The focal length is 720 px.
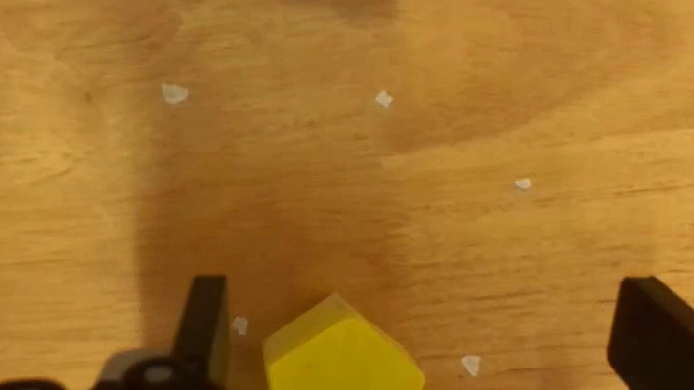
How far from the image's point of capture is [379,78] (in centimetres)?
22.2

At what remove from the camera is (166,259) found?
21.1cm

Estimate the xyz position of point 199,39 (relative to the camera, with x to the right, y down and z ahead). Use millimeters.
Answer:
(-44, -46, 216)

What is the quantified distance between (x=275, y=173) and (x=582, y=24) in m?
0.105

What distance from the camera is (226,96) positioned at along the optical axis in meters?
0.216

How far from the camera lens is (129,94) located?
0.212m

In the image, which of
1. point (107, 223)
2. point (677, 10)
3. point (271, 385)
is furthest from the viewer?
point (677, 10)

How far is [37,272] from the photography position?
20.6 centimetres

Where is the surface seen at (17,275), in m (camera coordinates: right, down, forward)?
(-0.097, 0.024, 0.204)

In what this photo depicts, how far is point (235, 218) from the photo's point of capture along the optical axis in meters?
0.214

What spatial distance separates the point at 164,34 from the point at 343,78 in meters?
0.055

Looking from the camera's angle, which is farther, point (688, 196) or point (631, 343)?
point (688, 196)

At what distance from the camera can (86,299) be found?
0.680ft

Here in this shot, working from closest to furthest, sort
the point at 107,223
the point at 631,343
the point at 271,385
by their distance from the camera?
the point at 631,343 → the point at 271,385 → the point at 107,223

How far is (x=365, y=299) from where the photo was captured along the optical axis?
0.713ft

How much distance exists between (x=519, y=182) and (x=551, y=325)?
1.79 inches

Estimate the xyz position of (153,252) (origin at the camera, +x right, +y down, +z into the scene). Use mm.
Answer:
(-58, 17, 210)

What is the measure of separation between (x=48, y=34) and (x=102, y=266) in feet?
0.230

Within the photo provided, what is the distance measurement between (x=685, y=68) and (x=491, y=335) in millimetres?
103

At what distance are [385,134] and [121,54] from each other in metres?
0.082

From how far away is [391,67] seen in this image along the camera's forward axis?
0.223m

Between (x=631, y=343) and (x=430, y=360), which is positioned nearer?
(x=631, y=343)
